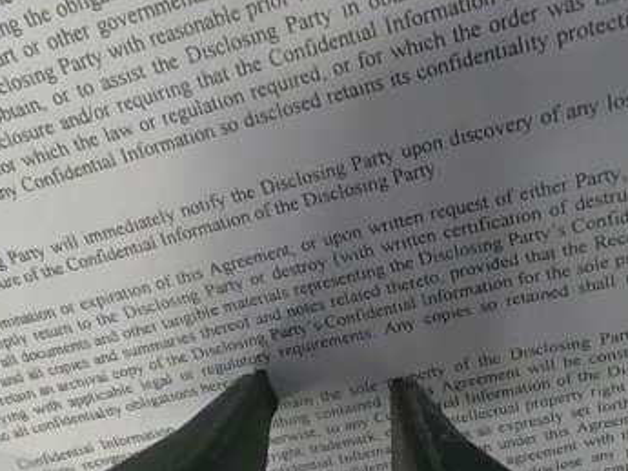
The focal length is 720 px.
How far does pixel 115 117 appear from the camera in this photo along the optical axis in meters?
0.13

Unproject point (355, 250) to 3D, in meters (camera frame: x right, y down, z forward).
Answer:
(0.008, 0.003, 0.138)

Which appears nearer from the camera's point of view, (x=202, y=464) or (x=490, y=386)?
(x=202, y=464)

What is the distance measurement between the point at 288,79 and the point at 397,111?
0.065ft

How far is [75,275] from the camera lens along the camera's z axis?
14.5 centimetres

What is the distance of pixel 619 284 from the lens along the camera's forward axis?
5.33 inches

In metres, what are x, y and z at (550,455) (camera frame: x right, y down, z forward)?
(0.053, 0.049, 0.152)

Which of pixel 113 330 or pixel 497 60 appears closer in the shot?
pixel 497 60

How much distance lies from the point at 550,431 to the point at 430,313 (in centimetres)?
4.0

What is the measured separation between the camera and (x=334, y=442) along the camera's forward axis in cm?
15.6

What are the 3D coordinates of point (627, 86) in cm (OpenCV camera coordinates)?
(5.4, -2.6, 12.2)

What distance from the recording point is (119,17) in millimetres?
126

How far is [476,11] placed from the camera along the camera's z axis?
120 mm

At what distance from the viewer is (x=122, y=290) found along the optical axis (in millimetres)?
146

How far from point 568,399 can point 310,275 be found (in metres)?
0.06

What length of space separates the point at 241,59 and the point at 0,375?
0.09 meters

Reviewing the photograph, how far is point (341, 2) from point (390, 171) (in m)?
0.03

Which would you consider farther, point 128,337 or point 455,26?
point 128,337

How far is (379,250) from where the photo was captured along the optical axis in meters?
0.14

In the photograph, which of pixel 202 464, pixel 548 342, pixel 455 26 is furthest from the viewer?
pixel 548 342

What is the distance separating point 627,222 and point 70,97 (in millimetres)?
104

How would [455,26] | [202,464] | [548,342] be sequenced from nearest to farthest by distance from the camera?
[202,464] < [455,26] < [548,342]

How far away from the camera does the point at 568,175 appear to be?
12.8 centimetres
